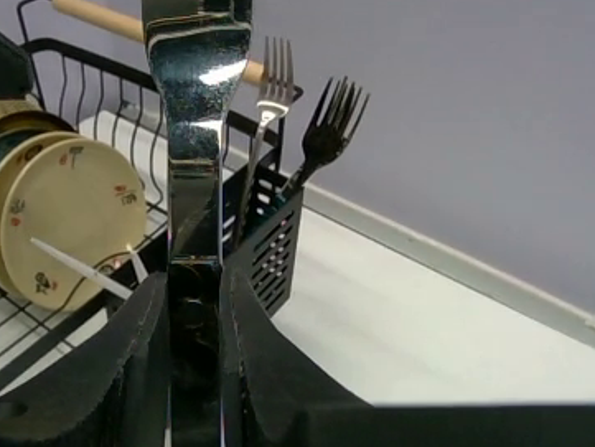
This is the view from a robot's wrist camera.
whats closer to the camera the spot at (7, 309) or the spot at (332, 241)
spot at (7, 309)
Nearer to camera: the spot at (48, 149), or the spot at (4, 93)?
spot at (4, 93)
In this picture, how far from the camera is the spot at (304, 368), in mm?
91
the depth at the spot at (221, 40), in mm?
140
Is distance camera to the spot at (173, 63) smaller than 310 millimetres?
yes
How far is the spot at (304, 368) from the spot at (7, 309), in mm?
539
